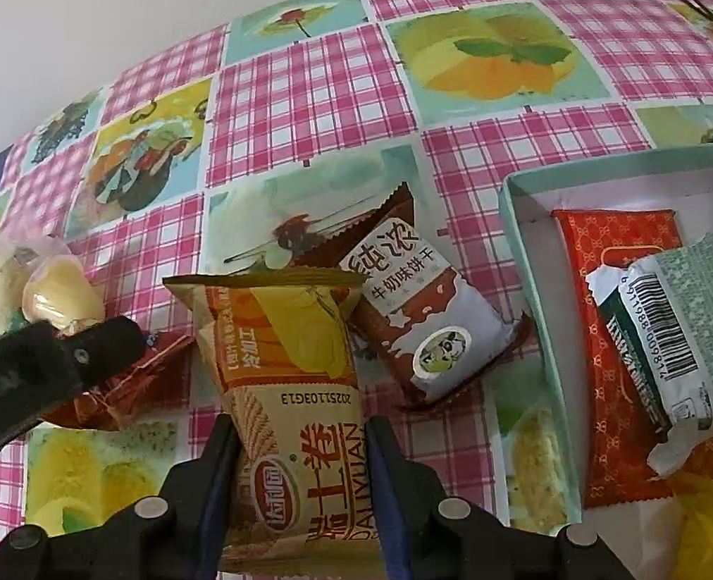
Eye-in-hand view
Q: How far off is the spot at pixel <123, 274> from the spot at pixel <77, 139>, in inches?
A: It comes to 7.8 in.
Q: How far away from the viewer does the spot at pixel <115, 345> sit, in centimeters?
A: 13.4 cm or so.
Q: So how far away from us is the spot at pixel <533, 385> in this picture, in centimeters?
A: I'd estimate 14.9 cm.
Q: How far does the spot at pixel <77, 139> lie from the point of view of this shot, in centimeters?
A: Maybe 31.8 cm.
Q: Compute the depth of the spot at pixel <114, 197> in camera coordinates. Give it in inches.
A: About 10.1 in.
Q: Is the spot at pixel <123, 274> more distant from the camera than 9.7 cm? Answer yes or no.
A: yes
